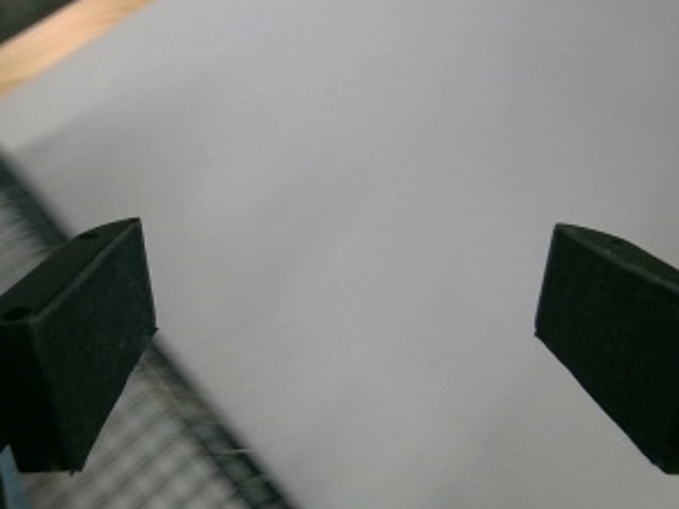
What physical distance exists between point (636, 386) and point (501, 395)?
189mm

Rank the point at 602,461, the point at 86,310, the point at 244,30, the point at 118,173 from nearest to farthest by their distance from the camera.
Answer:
the point at 86,310 → the point at 602,461 → the point at 118,173 → the point at 244,30

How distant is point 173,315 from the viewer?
25.9 cm

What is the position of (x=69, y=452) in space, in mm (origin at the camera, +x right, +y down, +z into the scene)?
(-40, 29, 70)

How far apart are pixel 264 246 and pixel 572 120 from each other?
0.711 ft

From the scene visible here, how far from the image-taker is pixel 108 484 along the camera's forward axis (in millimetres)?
221

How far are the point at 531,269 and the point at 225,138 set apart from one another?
196 mm

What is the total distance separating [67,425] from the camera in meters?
0.070

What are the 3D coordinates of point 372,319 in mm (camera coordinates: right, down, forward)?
(17, 35, 268)

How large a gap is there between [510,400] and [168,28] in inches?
12.57

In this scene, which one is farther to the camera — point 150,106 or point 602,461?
point 150,106

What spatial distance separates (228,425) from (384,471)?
79 mm

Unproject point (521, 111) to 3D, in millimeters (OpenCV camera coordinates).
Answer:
(119, -94, 332)

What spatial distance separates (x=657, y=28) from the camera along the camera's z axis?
374 mm

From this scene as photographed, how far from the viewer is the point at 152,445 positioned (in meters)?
0.231

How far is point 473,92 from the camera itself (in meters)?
0.336

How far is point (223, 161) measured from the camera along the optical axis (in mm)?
299

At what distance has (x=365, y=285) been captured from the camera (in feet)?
0.903

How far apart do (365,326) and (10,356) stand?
21.2 centimetres

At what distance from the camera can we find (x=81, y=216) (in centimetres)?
27.5

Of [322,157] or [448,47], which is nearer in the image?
[322,157]

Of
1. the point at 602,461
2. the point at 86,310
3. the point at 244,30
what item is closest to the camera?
the point at 86,310

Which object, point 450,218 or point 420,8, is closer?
point 450,218
